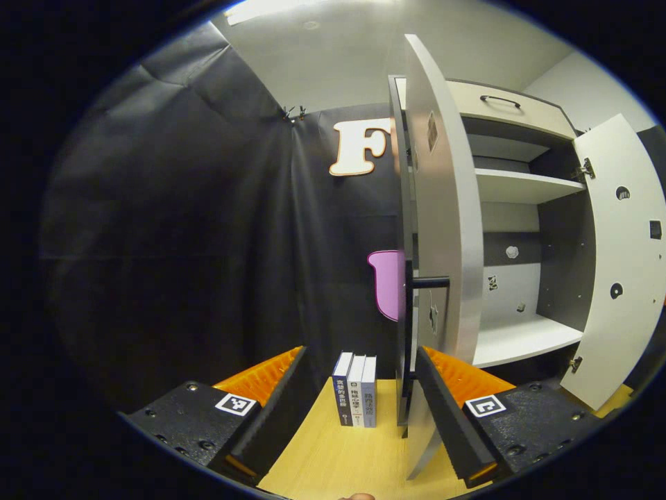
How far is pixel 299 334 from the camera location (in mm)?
803

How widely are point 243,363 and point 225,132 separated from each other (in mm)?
690

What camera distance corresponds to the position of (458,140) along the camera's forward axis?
10.9 centimetres

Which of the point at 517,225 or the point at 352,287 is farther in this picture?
the point at 352,287

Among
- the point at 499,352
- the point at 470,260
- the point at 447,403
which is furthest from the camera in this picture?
the point at 499,352

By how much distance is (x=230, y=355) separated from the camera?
47.0cm

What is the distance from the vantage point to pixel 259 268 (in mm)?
661

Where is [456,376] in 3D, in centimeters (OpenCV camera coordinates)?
(6.4, 8.0, 8.9)

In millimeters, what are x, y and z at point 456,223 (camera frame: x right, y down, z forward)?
(73, -18, 117)

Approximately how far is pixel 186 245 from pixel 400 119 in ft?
1.643

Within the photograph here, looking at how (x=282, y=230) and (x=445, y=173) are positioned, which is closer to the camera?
(x=445, y=173)

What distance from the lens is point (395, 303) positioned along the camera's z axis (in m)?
0.737

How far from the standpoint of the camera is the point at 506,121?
296 mm

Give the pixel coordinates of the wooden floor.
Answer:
(338, 458)

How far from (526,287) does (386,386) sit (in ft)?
2.017

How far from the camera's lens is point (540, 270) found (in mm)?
498

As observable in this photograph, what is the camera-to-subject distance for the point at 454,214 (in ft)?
0.399

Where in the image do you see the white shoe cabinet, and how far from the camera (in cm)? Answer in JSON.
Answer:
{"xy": [518, 187], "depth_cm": 37.8}

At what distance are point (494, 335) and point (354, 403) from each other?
43.7 cm
